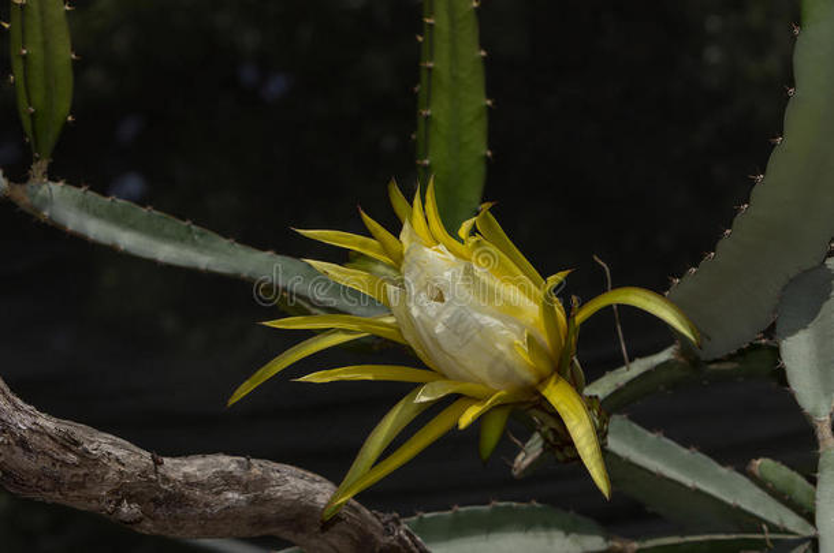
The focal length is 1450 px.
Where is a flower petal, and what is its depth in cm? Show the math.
Location: (399, 455)
Endpoints: (321, 515), (473, 400)
Size in pixels = sqrt((473 - 321)^2 + (515 - 400)^2) = 191 px
Physical size: about 10.0 cm
Depth = focal length * physical size / size in pixels = 1450 * 10.0 / 191 = 75.9 cm
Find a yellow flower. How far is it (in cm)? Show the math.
Location: (458, 335)
Endpoints: (265, 322), (696, 339)
Size in pixels = sqrt((696 - 265)^2 + (339 - 322)^2) = 431 px
Physical size: about 23.0 cm
Depth = focal length * physical size / size in pixels = 1450 * 23.0 / 431 = 77.4 cm
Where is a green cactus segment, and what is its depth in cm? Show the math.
Location: (691, 485)
Endpoints: (609, 447), (811, 534)
Size in pixels = sqrt((811 - 609)^2 + (534 - 447)^2) = 220 px
Physical size: about 15.0 cm
Depth = focal length * physical size / size in pixels = 1450 * 15.0 / 220 = 98.9 cm
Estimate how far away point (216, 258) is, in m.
0.984
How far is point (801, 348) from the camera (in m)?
0.854
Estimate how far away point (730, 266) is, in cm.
83.6
